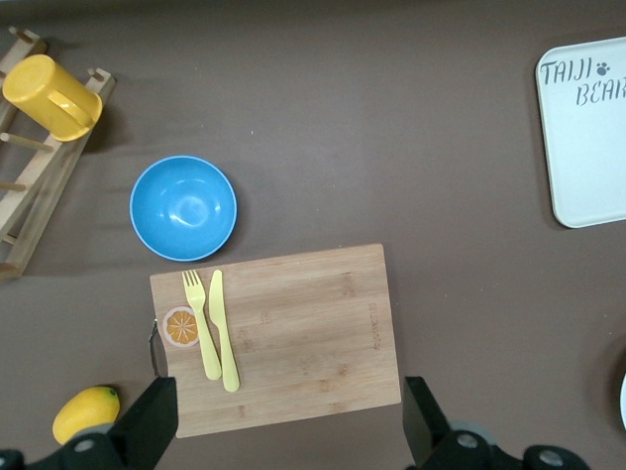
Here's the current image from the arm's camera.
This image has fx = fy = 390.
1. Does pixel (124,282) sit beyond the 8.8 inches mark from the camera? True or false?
True.
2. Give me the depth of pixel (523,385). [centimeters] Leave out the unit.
57.9
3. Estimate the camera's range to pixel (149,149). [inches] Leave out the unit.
21.0
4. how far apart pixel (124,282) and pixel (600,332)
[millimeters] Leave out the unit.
716
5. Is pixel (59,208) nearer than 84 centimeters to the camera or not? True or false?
True.
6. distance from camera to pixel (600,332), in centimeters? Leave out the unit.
58.3
